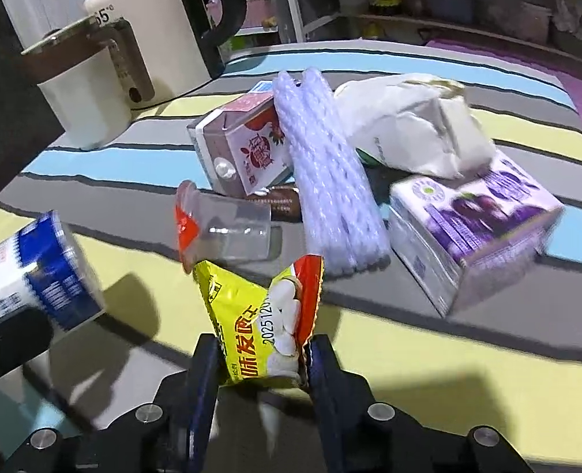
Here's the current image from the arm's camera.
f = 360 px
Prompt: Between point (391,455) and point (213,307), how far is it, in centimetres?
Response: My estimate is 7.1 cm.

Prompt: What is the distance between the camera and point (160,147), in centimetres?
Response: Estimated at 29.2 cm.

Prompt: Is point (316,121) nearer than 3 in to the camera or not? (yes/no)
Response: No.

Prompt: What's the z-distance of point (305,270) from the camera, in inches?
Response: That's 4.4 in.

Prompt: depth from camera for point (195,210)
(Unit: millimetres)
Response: That's 159 mm.

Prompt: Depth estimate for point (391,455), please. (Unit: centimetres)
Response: About 6.2 cm from the camera.

